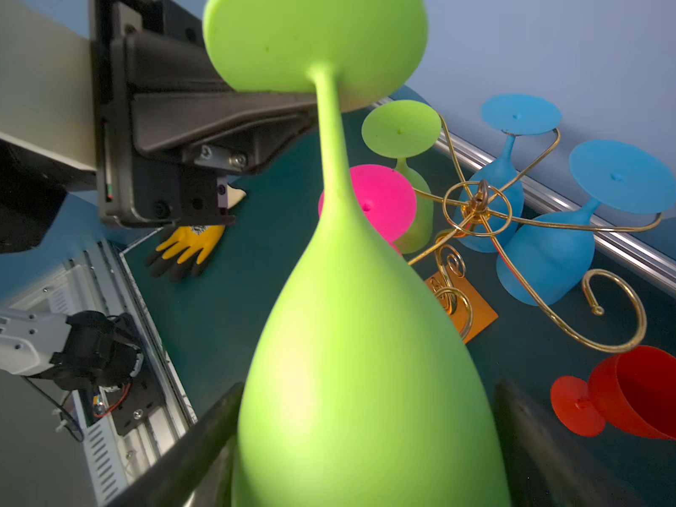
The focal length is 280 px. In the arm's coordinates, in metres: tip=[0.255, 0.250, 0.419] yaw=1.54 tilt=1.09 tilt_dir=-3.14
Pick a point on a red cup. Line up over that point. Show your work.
Red cup: pixel (644, 393)
Going straight down, the gripper lands at: (366, 400)
Offset right in the image ≈ 0.322 m
Offset up in the image ≈ 0.050 m
Image right, in the arm's axes = (cos(yaw), sin(yaw)) = (cos(1.54), sin(1.54)) = (0.031, 1.000)
Image up, in the arm's axes = (-sin(yaw), cos(yaw)) = (-1.000, 0.031)
Move = offset right * image right + offset up * image up = 0.322 * (0.031, 1.000) + 0.050 * (-1.000, 0.031) = (-0.040, 0.324) m
Goal = tip + move = (0.255, 0.250) + (-0.040, 0.324) = (0.215, 0.574) m
Length of the move = sqrt((-0.040)^2 + 0.324^2) = 0.326 m
Already lined up (within 0.02 m)? 0.326 >= 0.02, so no
